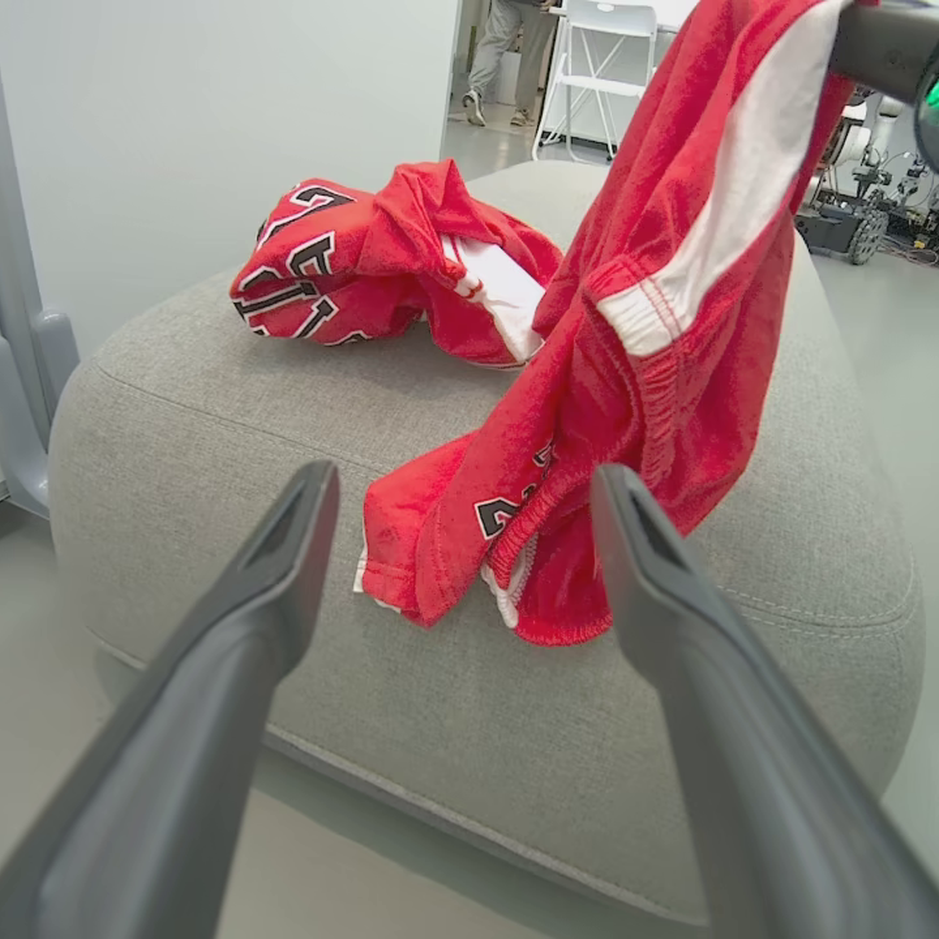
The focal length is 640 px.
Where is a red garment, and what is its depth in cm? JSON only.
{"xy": [639, 389], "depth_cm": 20.7}
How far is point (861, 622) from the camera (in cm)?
29.9
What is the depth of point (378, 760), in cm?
40.1
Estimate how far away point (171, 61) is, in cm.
68.2
